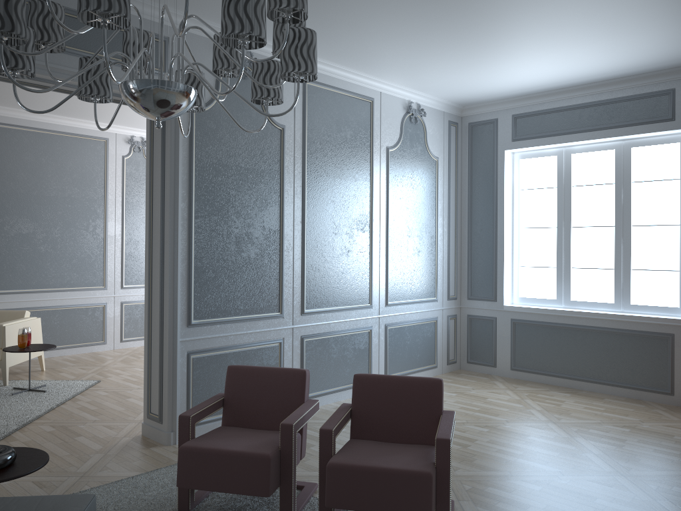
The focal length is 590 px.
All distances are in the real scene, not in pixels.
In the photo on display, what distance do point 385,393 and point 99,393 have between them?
319 centimetres

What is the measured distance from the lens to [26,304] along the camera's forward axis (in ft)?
21.4

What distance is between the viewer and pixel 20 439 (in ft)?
12.6

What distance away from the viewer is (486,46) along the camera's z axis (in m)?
4.30

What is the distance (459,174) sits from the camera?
619 cm

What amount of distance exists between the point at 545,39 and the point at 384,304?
99.0 inches

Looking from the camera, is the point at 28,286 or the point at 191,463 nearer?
the point at 191,463

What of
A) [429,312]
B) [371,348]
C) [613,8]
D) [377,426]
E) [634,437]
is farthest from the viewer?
[429,312]

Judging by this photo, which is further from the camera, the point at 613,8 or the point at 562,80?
the point at 562,80

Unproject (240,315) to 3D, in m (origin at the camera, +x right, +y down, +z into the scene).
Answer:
(-0.70, 0.49, 4.14)

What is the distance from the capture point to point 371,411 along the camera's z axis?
9.54 feet

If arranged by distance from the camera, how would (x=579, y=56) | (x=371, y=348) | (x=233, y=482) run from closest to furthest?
(x=233, y=482), (x=579, y=56), (x=371, y=348)

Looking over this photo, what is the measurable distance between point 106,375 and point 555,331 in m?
4.33

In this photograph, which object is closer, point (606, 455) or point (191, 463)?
point (191, 463)

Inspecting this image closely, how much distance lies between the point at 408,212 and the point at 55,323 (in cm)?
424

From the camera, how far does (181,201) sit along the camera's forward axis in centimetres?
380

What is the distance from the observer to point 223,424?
10.2 ft

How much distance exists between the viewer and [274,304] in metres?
4.37

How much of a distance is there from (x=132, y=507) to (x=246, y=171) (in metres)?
2.26

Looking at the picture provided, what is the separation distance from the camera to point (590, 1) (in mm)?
3523

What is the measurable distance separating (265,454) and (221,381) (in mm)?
1529

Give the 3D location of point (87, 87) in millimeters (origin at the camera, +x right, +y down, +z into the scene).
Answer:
(-890, -554, 2074)

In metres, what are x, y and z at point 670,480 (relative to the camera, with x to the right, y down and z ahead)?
(1.82, 1.29, 3.24)
